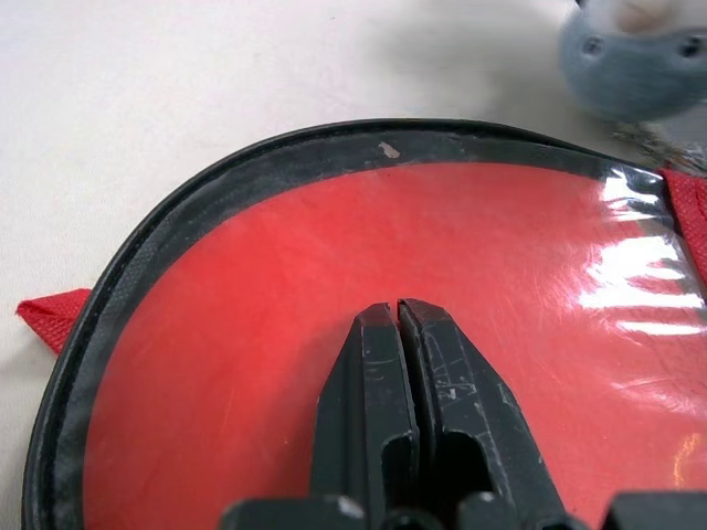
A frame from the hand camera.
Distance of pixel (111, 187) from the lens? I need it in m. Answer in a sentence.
From where the picture was taken, pixel (111, 187) is about 0.155 meters away.
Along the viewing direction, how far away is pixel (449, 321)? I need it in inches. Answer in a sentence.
From where the picture was taken, pixel (449, 321) is about 3.2 inches away.
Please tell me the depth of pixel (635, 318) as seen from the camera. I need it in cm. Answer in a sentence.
The estimated depth of pixel (635, 318) from the camera is 11.6 centimeters.
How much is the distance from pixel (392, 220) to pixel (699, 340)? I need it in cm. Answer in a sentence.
In the real scene, pixel (392, 220) and pixel (699, 340) are separated by 8.4 centimeters, point to point.
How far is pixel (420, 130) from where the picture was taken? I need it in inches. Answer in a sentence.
The distance between the lens and pixel (420, 130) is 5.7 inches.
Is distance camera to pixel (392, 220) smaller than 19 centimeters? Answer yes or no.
yes
